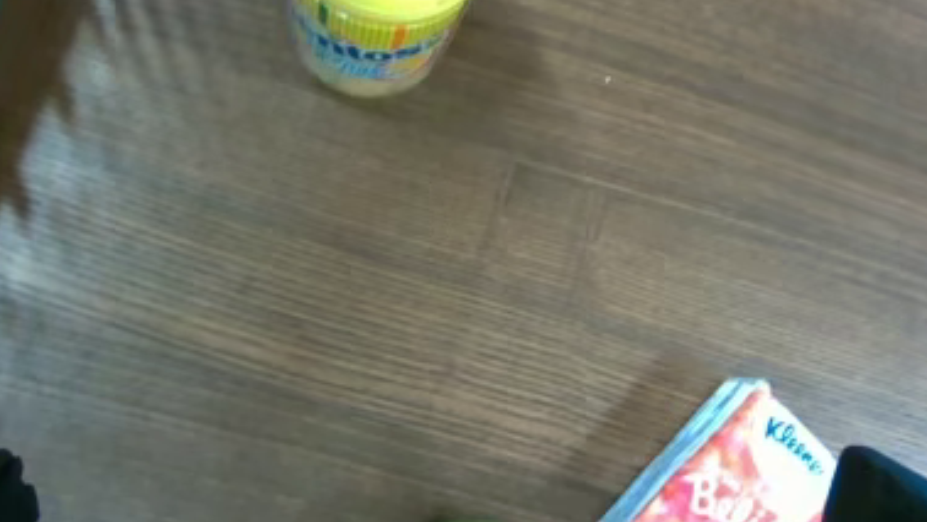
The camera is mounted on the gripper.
Query: fingertips to the red packet at x=714, y=518 under 4.3 inches? (yes/no)
Result: no
